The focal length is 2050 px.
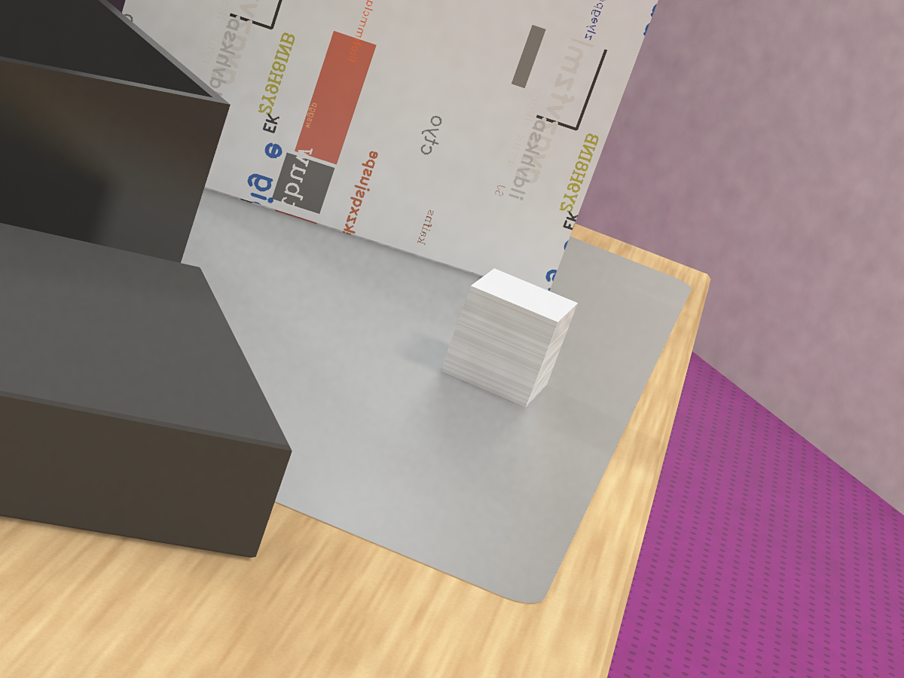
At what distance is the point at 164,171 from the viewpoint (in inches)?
22.43

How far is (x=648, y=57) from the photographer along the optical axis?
439.2 centimetres

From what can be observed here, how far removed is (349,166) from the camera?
0.728 meters

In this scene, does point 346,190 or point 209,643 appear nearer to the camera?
point 209,643

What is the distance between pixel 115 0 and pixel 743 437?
1731 mm

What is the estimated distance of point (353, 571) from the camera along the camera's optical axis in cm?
47.6

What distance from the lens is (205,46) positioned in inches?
28.03

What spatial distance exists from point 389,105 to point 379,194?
33 millimetres

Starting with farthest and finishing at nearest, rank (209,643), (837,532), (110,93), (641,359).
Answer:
1. (837,532)
2. (641,359)
3. (110,93)
4. (209,643)

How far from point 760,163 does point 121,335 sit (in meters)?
3.656

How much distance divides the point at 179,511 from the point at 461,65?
0.303 meters

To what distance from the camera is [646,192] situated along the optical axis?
4345mm

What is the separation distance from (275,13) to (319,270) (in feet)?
0.310

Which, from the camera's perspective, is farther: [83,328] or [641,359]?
[641,359]

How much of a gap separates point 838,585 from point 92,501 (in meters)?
2.856

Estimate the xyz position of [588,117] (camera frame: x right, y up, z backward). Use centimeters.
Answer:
(4.8, 7.9, -72.5)

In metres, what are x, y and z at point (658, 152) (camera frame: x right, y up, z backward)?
(0.436, 0.394, -4.329)

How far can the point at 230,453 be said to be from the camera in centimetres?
45.1

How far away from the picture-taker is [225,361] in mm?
491

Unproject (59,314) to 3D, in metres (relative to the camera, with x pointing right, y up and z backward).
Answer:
(-0.093, 0.006, -0.483)

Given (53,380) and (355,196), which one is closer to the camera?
(53,380)

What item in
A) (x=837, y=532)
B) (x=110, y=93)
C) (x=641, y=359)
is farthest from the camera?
(x=837, y=532)

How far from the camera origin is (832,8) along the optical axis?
154.98 inches
